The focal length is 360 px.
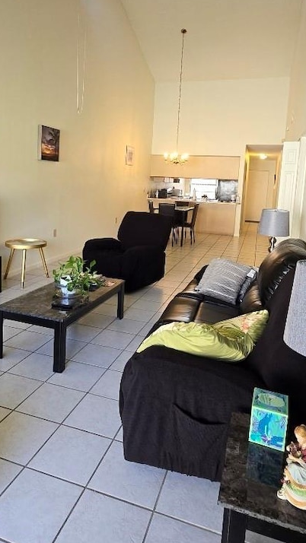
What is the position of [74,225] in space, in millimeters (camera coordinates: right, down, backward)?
(-1314, -803, -6003)

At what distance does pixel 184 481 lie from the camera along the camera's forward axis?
70.8 inches

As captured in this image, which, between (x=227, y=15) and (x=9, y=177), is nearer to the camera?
(x=9, y=177)

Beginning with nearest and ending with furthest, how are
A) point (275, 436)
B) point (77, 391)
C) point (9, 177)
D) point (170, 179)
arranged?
point (275, 436) < point (77, 391) < point (9, 177) < point (170, 179)

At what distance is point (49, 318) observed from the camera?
8.23ft

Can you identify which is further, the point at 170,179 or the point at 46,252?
the point at 170,179

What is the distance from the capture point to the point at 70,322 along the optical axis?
255 cm

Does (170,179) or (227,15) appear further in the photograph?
(170,179)

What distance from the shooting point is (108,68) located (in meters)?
6.30

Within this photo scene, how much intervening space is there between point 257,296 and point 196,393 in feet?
3.97

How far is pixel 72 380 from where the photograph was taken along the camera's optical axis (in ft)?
8.19

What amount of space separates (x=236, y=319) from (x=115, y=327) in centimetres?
161

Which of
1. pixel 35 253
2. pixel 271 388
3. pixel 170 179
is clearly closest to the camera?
pixel 271 388

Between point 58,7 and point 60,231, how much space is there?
10.6 ft

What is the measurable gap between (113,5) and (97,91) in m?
1.76

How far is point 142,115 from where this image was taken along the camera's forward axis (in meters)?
8.38

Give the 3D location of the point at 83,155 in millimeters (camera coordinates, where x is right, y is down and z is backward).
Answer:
(-1190, -1993, -5907)

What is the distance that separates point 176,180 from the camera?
9.69m

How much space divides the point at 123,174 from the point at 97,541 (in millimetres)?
7024

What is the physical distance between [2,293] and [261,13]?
6511 millimetres

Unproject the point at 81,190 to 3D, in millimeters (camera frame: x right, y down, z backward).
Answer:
(-1236, -1412, -6034)

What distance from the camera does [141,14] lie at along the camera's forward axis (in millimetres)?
6592

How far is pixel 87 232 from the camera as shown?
647 centimetres
